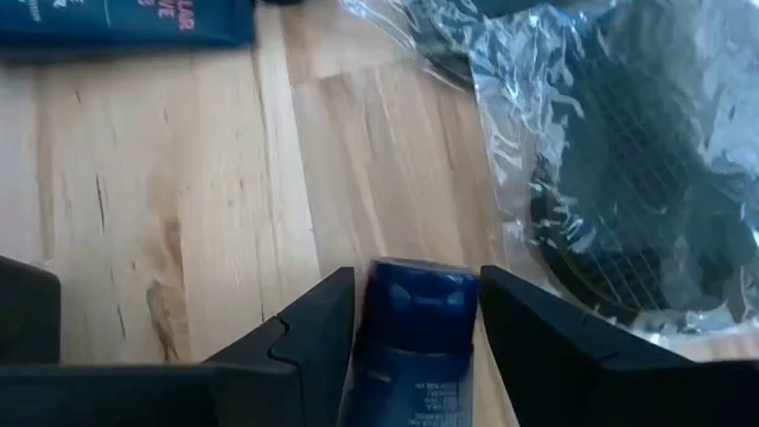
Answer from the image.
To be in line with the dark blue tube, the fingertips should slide 0.4 centimetres left.
